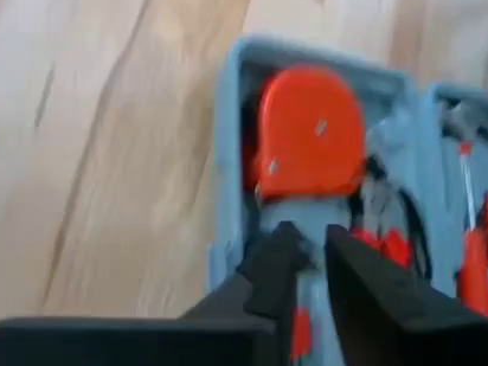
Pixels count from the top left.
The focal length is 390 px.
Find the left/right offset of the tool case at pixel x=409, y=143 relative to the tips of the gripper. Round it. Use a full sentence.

To be in line with the tool case at pixel x=409, y=143, the fingertips should slide 6 cm to the right.

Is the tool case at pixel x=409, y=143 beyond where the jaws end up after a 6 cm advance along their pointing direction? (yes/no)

yes

